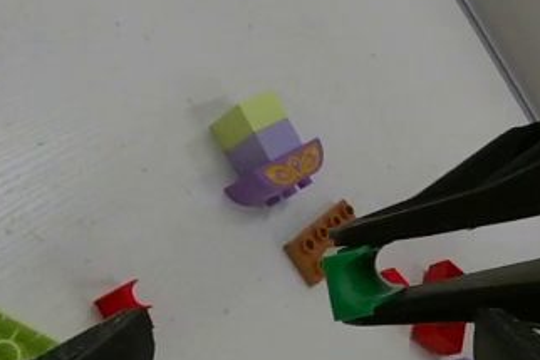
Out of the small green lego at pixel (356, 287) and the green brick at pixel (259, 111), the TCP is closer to the small green lego.
